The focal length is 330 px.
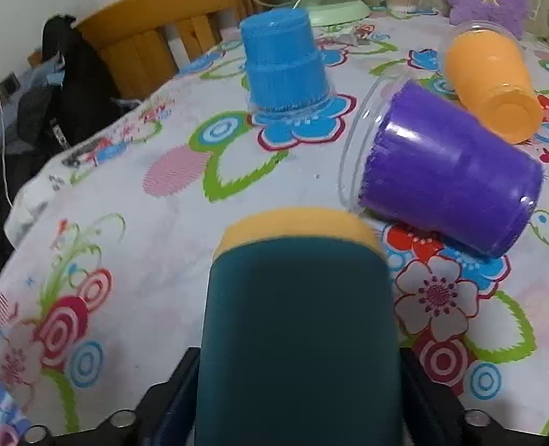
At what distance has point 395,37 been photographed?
353 mm

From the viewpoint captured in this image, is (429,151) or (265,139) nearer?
(429,151)

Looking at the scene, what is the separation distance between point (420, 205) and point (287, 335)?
0.083 metres

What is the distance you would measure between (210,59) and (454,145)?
393 millimetres

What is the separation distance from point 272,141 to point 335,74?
0.120m

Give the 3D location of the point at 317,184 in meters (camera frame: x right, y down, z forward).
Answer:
(0.026, -0.024, 0.196)

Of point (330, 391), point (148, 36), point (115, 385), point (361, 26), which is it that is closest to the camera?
point (330, 391)

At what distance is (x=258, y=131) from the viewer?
0.818 ft

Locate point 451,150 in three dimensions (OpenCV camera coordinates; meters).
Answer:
(0.067, -0.030, 0.111)

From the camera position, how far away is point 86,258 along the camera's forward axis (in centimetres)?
20.4

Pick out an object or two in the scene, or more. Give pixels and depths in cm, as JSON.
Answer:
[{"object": "dark teal cup", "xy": [295, 384], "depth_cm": 7.1}, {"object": "purple cup", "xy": [449, 178], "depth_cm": 11.3}, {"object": "blue cup", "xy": [283, 62], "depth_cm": 22.3}, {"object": "orange cup", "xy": [494, 77], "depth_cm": 16.3}]

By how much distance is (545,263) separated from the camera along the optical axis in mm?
127

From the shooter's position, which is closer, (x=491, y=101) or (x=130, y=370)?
(x=130, y=370)

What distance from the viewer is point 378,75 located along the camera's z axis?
0.278 m

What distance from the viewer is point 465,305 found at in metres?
0.126

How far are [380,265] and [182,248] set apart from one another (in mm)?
124

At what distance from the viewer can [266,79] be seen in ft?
0.772

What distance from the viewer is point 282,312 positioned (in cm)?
8.3
